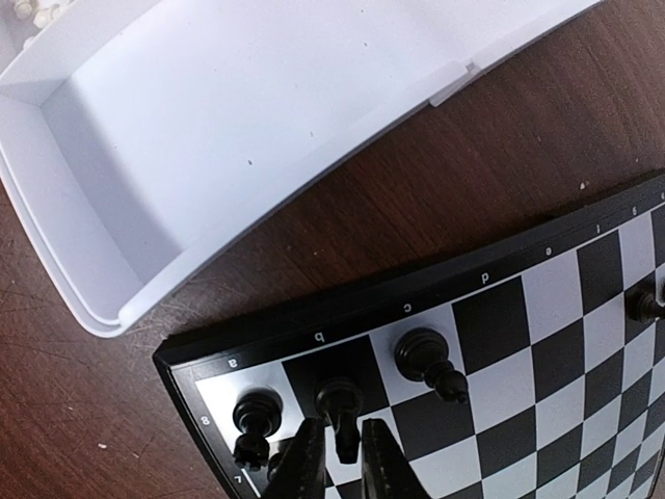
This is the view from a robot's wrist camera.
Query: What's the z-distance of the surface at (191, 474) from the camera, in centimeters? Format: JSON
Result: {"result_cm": 13.3}
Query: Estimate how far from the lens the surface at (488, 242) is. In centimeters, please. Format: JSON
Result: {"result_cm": 12.6}
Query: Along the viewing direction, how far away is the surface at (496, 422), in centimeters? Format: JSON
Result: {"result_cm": 12.9}
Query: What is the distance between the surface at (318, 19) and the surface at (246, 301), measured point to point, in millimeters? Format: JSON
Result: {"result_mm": 113}
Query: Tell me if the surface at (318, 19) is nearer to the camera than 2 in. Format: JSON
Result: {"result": false}
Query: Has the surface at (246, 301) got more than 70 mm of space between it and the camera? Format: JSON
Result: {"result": true}
